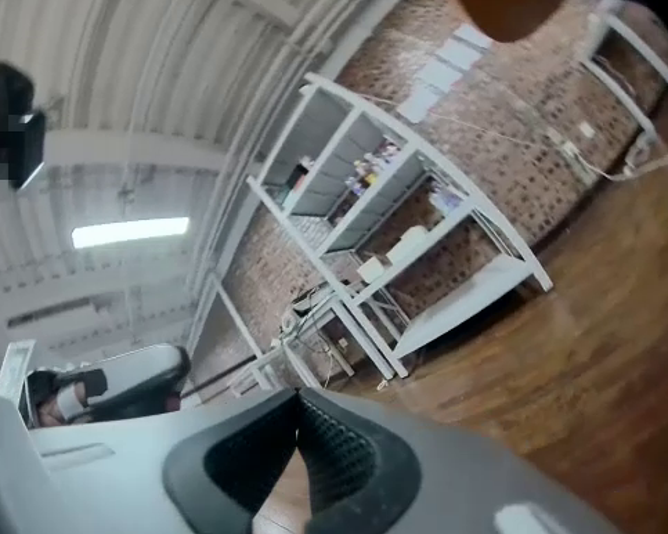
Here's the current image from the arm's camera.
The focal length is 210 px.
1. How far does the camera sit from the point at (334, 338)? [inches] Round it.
Close to 79 in.
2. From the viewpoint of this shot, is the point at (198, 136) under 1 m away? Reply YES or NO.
NO
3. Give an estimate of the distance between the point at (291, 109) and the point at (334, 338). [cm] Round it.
Roughly 253 cm in a straight line.
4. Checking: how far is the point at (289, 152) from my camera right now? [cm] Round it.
Its depth is about 152 cm.
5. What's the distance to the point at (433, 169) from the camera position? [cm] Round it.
It's 138 cm away.
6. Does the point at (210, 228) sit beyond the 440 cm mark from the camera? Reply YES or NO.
NO
